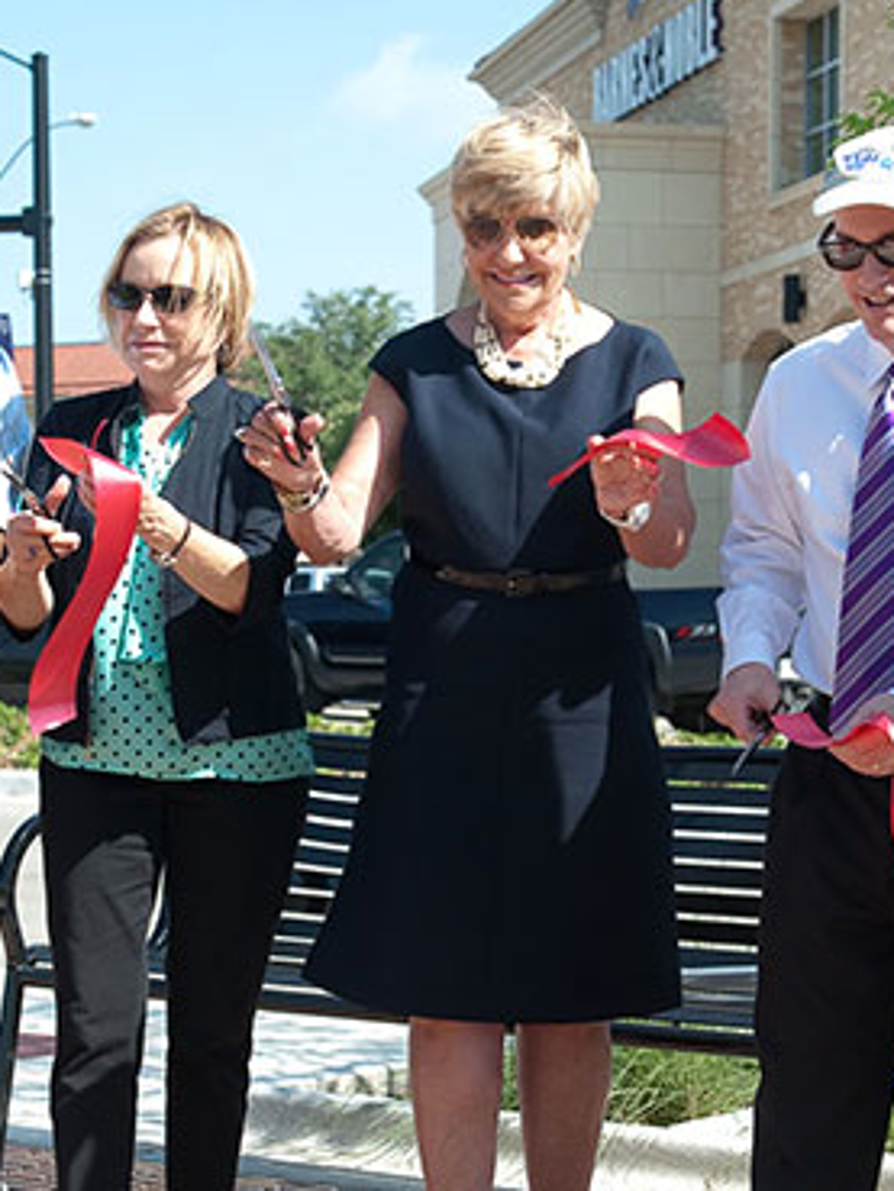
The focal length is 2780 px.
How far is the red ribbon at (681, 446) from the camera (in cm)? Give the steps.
Opposite edges: (551, 478), (748, 458)
Real size ≈ 32.0 cm
Apparent size = √((748 − 551)² + (478 − 458)²) = 198 px
Depth = focal length × real size / apparent size = 2780 × 32.0 / 198 = 449.3 cm
